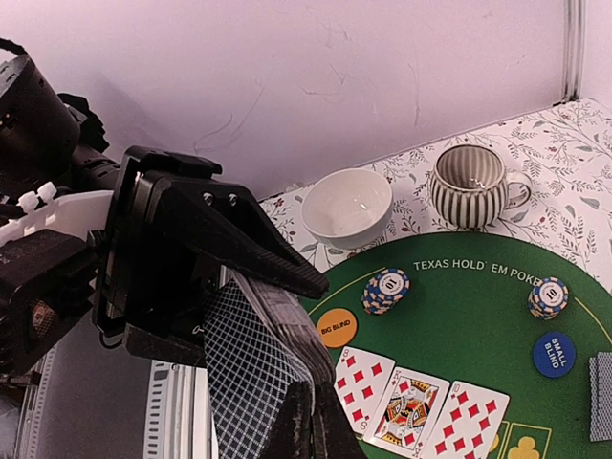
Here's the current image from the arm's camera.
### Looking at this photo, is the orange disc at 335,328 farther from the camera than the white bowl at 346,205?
Nope

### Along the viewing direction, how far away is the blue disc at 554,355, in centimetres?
24.3 centimetres, roughly.

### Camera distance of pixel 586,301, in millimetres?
Approximately 258 millimetres.

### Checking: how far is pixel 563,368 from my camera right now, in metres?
Roughly 0.230 metres from the viewpoint.

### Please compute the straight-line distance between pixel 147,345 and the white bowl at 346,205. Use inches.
13.7 inches

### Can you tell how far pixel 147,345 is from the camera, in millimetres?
About 133 millimetres.

